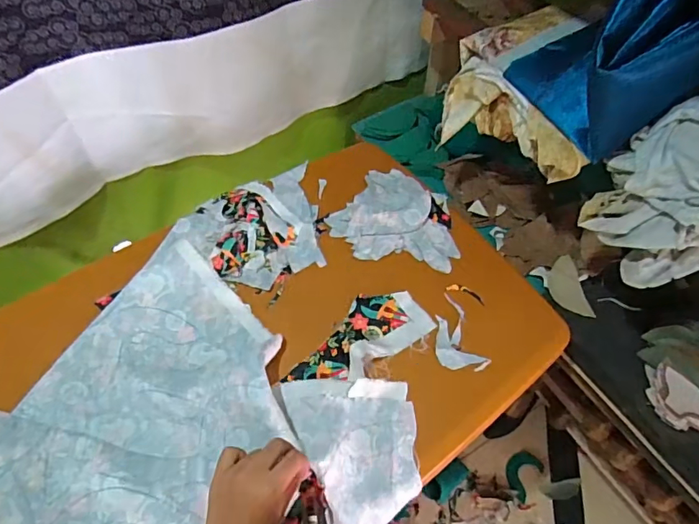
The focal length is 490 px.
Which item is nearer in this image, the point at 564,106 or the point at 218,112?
the point at 564,106

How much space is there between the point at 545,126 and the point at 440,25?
1.170ft

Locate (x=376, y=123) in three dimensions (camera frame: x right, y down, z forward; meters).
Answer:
(0.059, -0.288, 1.021)

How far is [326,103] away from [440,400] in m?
0.674

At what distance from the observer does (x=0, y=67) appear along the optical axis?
66.9 cm

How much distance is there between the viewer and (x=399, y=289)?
683 millimetres

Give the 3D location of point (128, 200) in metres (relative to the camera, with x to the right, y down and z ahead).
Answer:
(-0.412, -0.115, 0.951)

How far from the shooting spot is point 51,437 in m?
0.517

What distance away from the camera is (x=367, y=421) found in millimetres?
570

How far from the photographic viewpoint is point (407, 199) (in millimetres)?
751

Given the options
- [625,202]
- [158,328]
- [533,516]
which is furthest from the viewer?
[533,516]

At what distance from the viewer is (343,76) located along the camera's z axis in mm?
995

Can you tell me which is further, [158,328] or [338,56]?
[338,56]

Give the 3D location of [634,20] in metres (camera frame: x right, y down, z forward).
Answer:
(0.305, -0.258, 0.506)

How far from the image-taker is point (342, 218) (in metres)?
0.746

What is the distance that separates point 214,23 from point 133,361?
0.502 meters

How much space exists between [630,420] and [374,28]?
81.2cm

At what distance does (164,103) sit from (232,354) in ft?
1.511

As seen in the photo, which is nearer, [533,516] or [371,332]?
[371,332]

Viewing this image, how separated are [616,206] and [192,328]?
55.1 cm

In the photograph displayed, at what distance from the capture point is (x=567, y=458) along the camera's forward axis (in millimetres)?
1212

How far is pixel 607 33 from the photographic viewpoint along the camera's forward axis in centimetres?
50.2

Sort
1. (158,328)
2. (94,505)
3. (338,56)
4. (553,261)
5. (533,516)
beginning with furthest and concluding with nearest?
(533,516) > (338,56) > (553,261) > (158,328) > (94,505)
